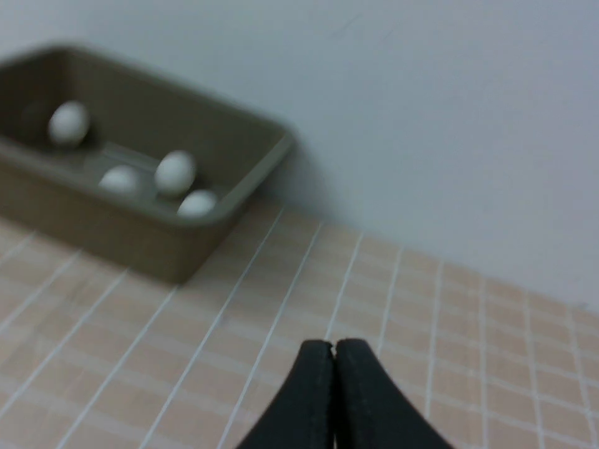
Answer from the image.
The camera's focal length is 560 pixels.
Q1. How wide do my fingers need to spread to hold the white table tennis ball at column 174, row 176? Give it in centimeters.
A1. Around 4.3 cm.

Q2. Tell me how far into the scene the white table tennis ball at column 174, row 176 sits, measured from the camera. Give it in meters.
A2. Around 0.608 m.

